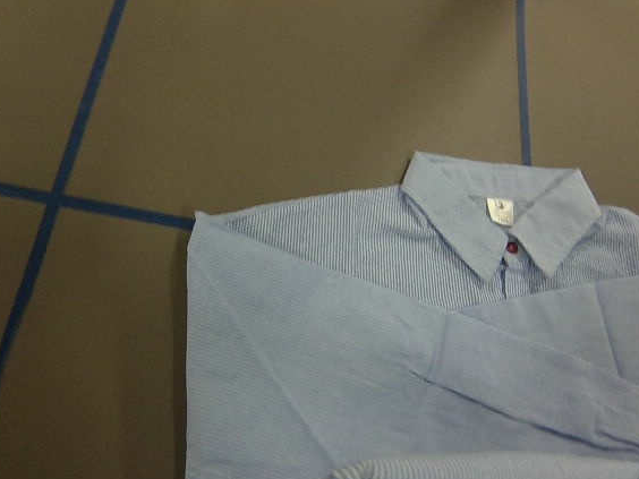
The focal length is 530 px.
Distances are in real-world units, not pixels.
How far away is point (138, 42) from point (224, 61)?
0.08 metres

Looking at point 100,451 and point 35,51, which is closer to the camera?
point 100,451

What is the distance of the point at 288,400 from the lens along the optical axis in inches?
14.68

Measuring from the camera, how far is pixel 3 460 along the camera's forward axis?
33.4 centimetres

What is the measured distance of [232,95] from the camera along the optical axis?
1.570ft

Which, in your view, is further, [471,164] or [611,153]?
[611,153]

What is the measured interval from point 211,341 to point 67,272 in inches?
4.62

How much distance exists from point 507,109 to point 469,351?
260 mm

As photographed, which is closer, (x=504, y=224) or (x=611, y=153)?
(x=504, y=224)

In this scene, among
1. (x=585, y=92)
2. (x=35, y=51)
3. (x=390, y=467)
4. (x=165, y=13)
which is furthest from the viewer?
(x=585, y=92)

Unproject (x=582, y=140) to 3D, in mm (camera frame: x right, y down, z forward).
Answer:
(268, -100, 535)

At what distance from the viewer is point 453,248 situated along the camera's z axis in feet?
1.49

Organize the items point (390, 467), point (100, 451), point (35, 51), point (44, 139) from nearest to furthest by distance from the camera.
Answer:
point (390, 467), point (100, 451), point (44, 139), point (35, 51)

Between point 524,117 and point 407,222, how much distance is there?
185 mm

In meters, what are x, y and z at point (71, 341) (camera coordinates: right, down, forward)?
(-0.173, 0.071, 0.368)

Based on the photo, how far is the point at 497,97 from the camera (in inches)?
21.12

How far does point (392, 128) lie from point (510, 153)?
0.12m

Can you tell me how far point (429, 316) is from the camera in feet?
1.38

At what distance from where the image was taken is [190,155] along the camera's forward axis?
447mm

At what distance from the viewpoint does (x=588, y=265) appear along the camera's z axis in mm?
470

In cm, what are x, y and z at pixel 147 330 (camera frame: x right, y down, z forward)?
(-12.4, 6.5, 38.0)

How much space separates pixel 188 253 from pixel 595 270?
35.2cm

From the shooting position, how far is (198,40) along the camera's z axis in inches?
19.56
